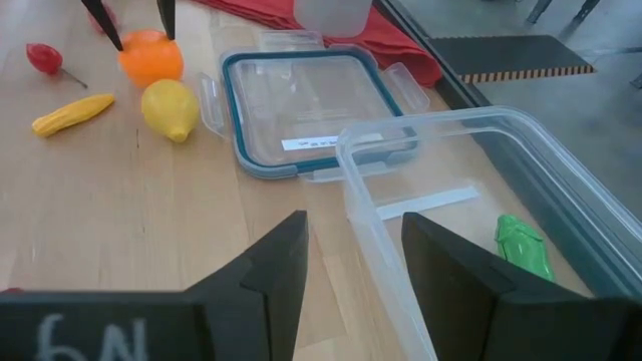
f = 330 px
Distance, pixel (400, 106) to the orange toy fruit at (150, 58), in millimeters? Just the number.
240
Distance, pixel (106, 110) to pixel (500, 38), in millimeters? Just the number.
2675
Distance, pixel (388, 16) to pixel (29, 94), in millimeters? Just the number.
417
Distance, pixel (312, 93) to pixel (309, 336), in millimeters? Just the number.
229
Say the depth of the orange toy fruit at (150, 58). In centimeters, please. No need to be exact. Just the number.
28
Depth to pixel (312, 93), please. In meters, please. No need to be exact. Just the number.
0.33
